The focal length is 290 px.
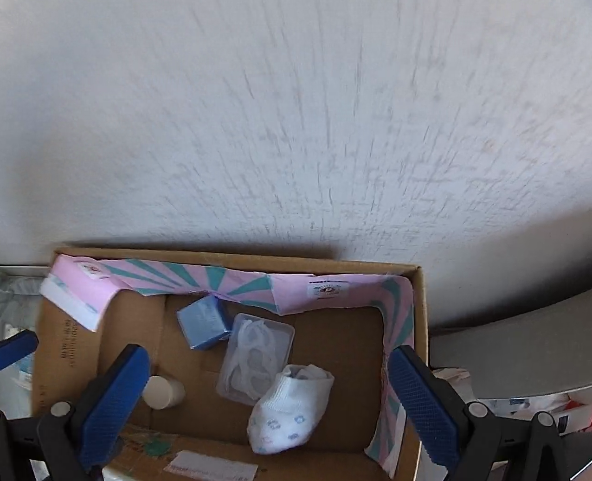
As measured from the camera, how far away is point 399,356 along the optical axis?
99mm

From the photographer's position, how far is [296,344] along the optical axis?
0.25 meters

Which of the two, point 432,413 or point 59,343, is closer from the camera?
point 432,413

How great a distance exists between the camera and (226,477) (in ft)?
0.52

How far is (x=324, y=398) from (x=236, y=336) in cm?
10.1

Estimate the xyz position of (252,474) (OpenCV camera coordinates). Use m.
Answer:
(-0.029, 0.186, 0.169)

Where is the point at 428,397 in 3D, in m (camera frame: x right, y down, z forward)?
(0.044, 0.048, 0.073)

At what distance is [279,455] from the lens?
20.3 cm

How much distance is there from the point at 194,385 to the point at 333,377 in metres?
0.14

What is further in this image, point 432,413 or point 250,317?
point 250,317

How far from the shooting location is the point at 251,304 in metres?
0.26

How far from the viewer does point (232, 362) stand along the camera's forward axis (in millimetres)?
247

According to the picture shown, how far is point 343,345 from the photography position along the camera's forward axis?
9.71 inches

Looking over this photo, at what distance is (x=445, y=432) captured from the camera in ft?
0.19

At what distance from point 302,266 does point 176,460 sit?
0.20 meters

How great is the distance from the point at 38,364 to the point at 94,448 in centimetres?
23.1

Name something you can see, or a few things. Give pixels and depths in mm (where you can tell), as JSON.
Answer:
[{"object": "clear plastic case", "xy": [257, 364]}, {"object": "small white jar", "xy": [163, 393], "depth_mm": 231}, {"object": "blue cube box", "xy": [204, 322], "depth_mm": 251}, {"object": "white baby sock", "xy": [290, 415]}]

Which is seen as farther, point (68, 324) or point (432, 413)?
point (68, 324)
